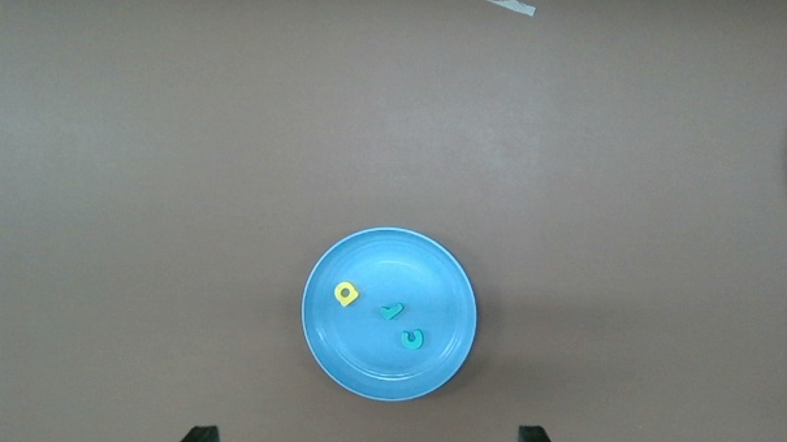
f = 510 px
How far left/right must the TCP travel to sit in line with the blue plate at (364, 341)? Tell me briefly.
From here, 3.4 centimeters to the left.
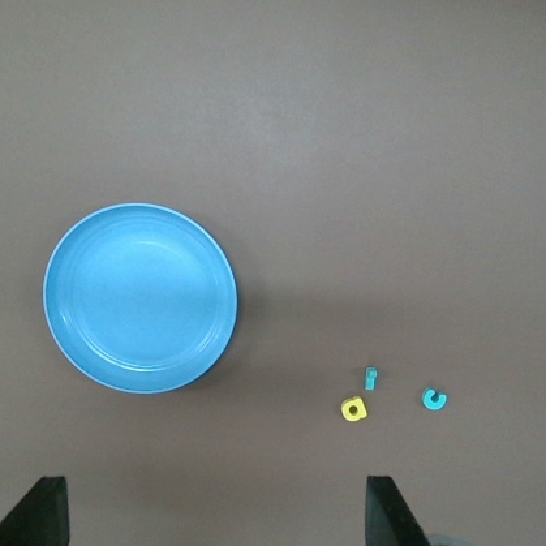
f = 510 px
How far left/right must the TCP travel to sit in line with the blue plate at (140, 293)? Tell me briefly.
From here, 10.7 centimeters to the left.
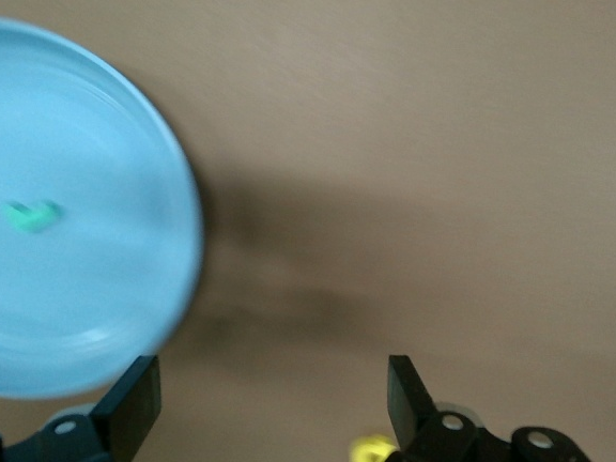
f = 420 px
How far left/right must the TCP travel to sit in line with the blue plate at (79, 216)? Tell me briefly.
From here, 11.5 centimeters to the left.
